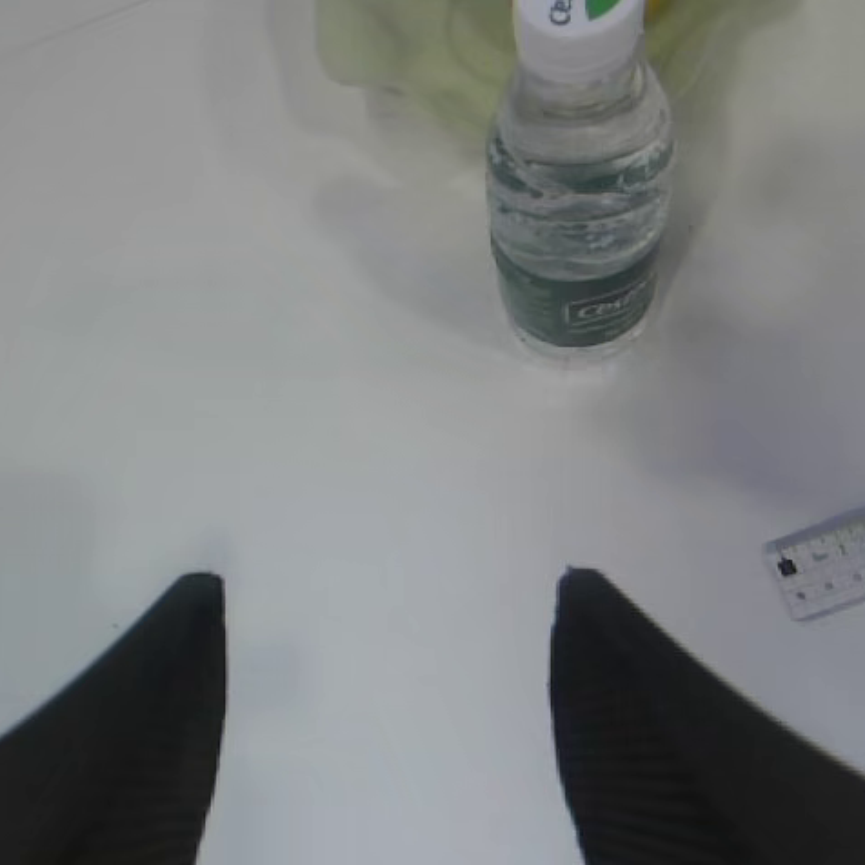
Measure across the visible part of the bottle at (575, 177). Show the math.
Actual size ≈ 5.5 cm
Endpoints: (487, 177), (671, 177)
Size in the image = 671 - 487 = 184 px
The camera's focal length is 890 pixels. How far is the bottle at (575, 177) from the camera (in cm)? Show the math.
Distance from the camera = focal length * actual size / size in the image = 890 * 5.5 / 184 = 26.6 cm
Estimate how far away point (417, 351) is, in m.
0.393
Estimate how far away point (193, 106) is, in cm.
47.1
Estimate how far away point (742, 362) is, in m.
0.360
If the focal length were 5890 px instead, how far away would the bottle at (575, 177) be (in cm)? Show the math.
Distance from the camera = focal length * actual size / size in the image = 5890 * 5.5 / 184 = 176.1 cm
